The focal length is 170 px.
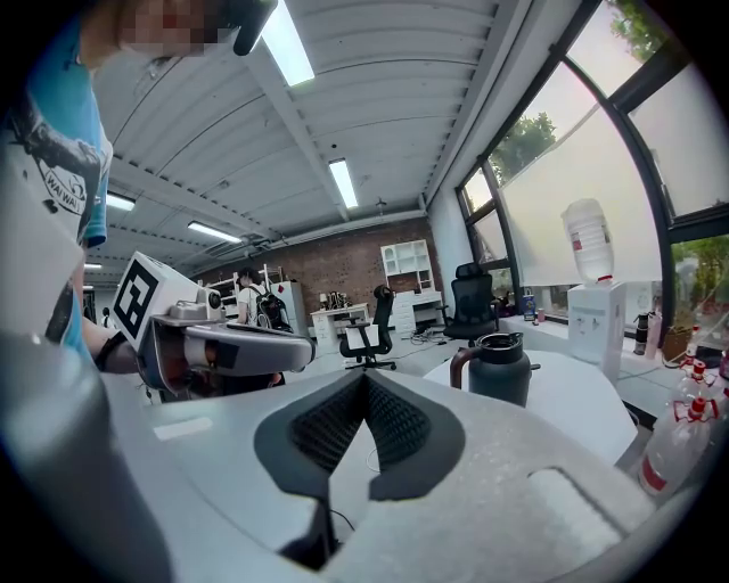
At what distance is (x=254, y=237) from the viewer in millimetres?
3750

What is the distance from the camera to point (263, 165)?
1783 mm

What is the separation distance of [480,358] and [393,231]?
3843mm

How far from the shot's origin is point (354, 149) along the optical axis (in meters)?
1.887

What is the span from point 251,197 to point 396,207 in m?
3.020

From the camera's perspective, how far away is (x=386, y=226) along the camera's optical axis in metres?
3.845

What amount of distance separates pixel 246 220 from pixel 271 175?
1.470 metres

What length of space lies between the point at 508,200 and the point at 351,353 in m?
2.564

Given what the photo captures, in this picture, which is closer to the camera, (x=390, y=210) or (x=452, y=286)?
(x=452, y=286)

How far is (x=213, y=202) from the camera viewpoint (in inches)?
83.34

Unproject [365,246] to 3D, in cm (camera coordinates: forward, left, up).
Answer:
(391.8, -0.9, 95.0)

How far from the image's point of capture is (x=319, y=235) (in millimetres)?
3818

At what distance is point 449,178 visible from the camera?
91.38 inches

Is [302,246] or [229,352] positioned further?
[302,246]

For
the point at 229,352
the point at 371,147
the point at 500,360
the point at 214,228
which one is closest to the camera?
the point at 229,352

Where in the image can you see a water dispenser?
(595,308)

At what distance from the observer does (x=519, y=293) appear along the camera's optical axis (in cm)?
169.0

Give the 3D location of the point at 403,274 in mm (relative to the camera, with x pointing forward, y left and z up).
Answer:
(3709, -858, 275)
